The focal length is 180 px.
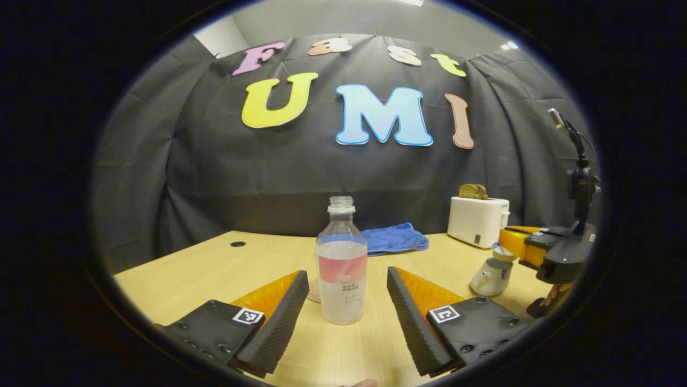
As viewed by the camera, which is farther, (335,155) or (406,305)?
(335,155)

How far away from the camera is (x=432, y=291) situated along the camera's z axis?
0.092 metres

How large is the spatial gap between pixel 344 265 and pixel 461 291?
0.276m

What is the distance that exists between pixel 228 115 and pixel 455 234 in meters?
1.209

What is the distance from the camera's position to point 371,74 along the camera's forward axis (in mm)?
606

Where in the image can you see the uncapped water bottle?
[342, 263]

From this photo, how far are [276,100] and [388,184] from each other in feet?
2.161

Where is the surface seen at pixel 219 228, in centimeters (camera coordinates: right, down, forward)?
(-61.7, 18.2, 68.3)

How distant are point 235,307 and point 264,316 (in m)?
0.020

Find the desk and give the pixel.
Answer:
(204, 269)

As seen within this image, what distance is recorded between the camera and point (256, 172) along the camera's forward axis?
0.651 m

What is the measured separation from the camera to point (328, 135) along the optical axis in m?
0.636

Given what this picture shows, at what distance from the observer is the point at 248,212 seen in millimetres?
672

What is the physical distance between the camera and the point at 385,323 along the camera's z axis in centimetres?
19.6

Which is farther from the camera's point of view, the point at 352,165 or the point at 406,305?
the point at 352,165

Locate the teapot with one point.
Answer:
[491,274]

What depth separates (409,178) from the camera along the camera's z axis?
0.638m

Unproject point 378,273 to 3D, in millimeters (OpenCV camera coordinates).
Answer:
(88, 219, 380)

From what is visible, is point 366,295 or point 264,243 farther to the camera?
point 264,243

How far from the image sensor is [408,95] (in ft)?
1.988
